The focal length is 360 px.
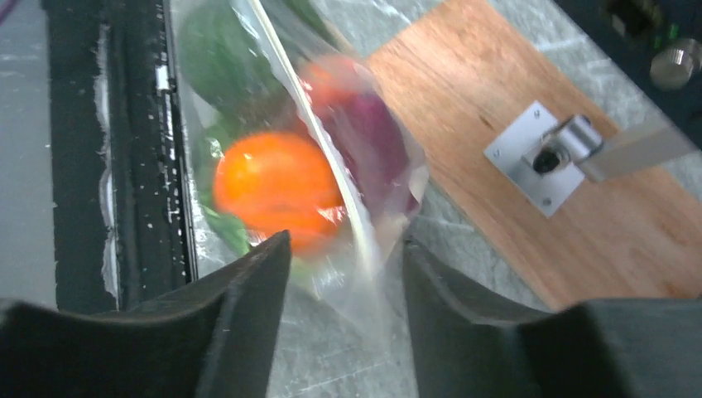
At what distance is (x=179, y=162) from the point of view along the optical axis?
373 millimetres

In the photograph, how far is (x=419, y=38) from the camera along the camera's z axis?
427 millimetres

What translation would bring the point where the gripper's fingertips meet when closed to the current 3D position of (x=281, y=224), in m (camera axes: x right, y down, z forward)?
(-0.037, -0.004, 0.051)

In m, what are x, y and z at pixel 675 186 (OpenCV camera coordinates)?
(0.370, -0.012, 0.414)

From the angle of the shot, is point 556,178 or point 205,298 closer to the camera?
point 205,298

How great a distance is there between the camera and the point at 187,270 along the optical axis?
1.140ft

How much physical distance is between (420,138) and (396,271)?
5.76 inches

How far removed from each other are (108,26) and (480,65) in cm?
43.0

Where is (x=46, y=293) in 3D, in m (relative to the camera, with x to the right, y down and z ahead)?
(-0.286, 0.088, 0.327)

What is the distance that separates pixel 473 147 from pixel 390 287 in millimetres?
178

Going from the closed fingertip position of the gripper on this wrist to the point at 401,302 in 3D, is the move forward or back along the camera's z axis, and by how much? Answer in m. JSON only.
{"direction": "forward", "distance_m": 0.213}

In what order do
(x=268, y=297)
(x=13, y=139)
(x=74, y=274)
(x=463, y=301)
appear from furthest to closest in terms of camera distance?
(x=13, y=139)
(x=74, y=274)
(x=268, y=297)
(x=463, y=301)

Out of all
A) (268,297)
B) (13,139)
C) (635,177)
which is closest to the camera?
(268,297)

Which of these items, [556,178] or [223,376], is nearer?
[223,376]

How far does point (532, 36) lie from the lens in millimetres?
461

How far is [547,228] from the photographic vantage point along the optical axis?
1.260ft

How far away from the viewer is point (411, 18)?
44.8 centimetres

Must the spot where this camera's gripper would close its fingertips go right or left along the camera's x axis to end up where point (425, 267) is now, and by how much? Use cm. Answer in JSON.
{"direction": "right", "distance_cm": 2.5}

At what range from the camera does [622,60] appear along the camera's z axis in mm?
118

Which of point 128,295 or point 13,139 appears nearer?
point 128,295

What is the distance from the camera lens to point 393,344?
0.351m

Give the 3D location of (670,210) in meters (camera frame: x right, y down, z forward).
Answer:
(0.358, 0.015, 0.405)

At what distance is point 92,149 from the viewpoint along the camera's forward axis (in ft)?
1.189

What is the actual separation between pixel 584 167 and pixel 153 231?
426 millimetres

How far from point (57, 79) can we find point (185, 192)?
18.7 cm

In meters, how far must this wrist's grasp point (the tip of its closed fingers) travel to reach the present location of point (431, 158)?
0.263

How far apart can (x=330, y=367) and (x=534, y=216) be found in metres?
0.262
